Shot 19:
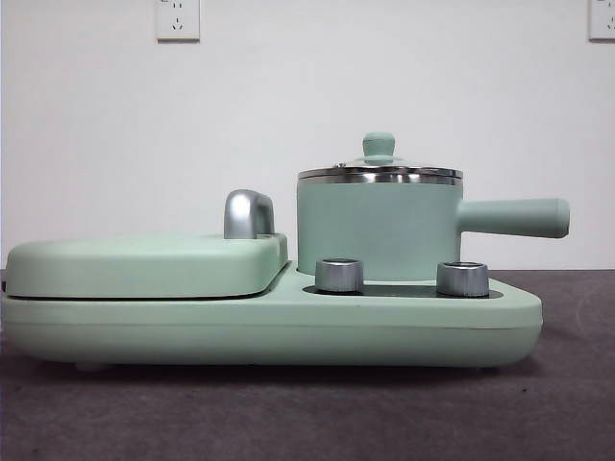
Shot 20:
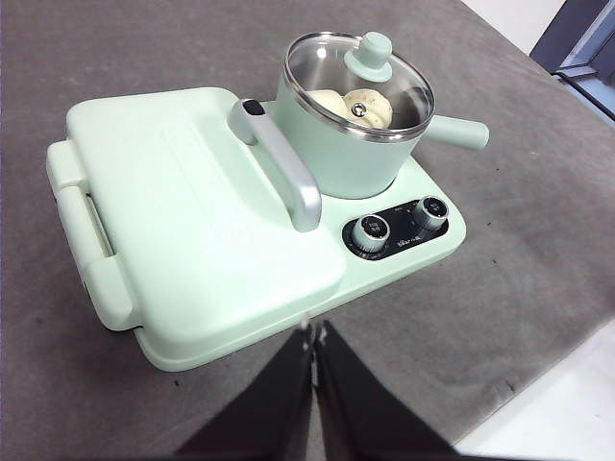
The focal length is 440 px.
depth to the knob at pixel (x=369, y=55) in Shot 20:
0.400 meters
